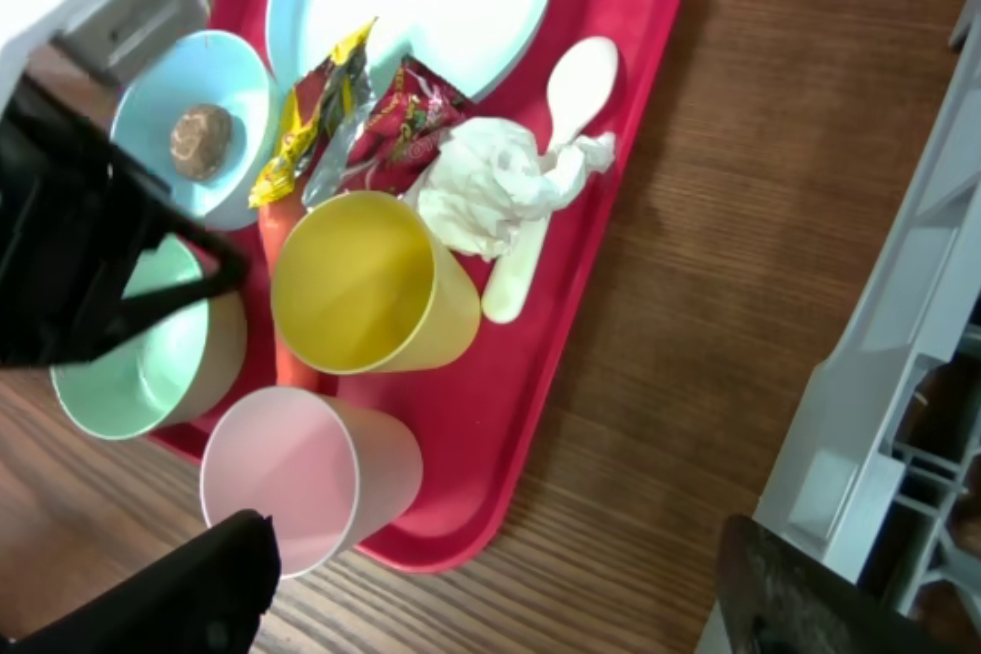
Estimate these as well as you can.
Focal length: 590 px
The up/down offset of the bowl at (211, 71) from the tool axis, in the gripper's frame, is six centimetres up.
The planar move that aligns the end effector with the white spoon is five centimetres to the right and six centimetres up.
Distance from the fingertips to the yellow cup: twenty-one centimetres.
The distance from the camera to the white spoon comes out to thirty centimetres.
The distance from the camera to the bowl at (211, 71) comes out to thirty-six centimetres.
